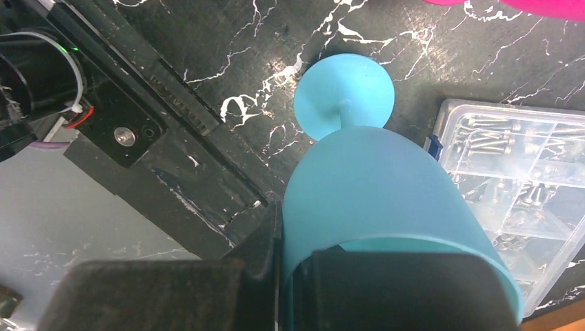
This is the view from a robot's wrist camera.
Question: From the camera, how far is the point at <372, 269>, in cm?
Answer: 3.3 cm

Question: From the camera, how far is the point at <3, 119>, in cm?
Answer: 17.3 cm

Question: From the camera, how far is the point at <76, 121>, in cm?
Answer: 27.6 cm

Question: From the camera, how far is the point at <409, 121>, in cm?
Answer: 25.3 cm

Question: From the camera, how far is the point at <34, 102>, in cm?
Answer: 21.2 cm

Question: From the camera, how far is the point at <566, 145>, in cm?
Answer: 21.1 cm

